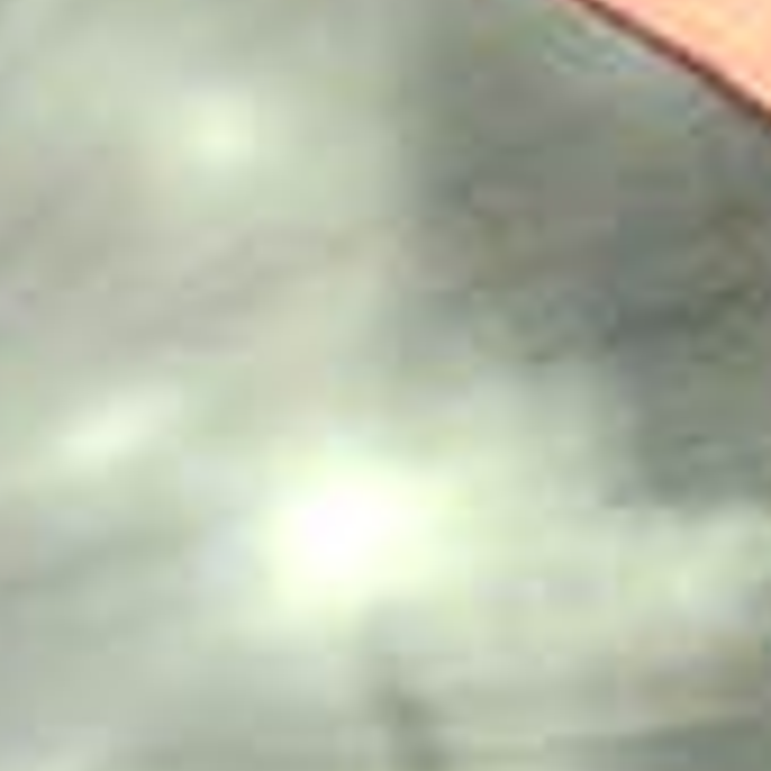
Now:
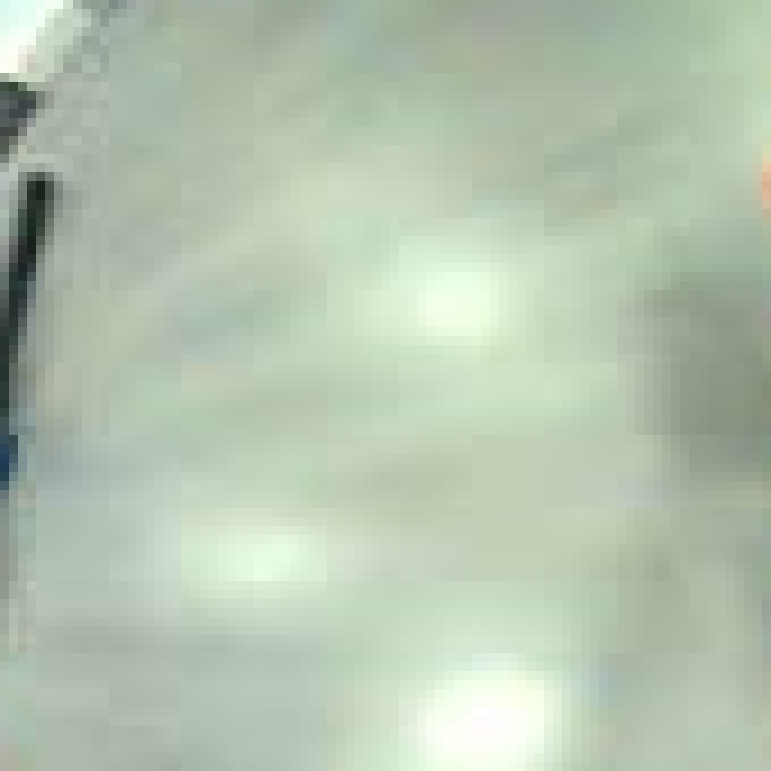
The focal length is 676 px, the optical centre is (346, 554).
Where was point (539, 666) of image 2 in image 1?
[229, 69]
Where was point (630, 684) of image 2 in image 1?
[312, 29]
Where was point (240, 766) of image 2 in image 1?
[10, 392]
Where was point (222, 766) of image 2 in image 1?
out of view
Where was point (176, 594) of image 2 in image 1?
out of view
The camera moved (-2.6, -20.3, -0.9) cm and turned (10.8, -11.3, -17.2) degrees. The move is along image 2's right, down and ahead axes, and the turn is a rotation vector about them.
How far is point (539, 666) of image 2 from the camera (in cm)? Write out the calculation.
Same point in image 1: (229, 69)
Lens distortion: too large to triangulate
Depth by eye ≈ 28.9 cm
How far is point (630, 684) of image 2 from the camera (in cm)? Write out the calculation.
Same point in image 1: (312, 29)
Lens distortion: too large to triangulate
Depth by eye ≈ 26.1 cm
